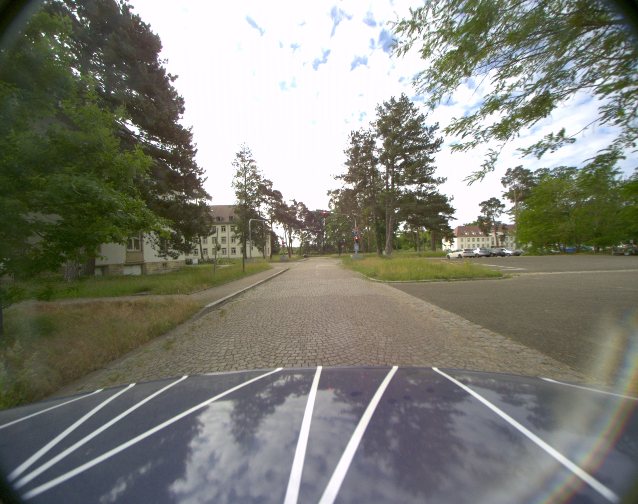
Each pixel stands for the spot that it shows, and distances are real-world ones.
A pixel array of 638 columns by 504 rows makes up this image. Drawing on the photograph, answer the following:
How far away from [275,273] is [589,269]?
21118mm

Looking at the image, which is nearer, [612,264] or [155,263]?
[612,264]

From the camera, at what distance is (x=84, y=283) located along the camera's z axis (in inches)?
462

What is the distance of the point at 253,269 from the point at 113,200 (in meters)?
15.1

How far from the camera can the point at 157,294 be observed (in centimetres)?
843

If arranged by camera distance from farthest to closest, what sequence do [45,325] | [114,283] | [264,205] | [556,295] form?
[264,205]
[114,283]
[556,295]
[45,325]

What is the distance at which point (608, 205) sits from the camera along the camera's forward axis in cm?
2315

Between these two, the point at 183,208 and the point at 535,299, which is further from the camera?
the point at 183,208

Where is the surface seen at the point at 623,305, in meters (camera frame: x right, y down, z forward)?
(8.08, 1.34, 5.97)

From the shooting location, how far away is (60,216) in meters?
4.88

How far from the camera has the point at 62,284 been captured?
11287 mm

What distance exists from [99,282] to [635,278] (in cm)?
2574

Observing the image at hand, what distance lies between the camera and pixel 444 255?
4545cm

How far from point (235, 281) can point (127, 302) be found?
215 inches

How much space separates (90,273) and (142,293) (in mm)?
8945

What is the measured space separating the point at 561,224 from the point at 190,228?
42225 mm

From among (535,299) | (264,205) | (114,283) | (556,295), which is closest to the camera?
(535,299)

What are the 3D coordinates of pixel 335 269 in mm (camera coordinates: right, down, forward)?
(1395, 1434, 20985)

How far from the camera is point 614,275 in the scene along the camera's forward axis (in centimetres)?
1134

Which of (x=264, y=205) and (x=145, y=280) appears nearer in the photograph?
(x=145, y=280)

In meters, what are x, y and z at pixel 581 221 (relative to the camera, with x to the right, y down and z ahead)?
(27.87, -3.48, 23.92)

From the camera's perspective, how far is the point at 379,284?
1175 cm

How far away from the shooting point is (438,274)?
12.1m
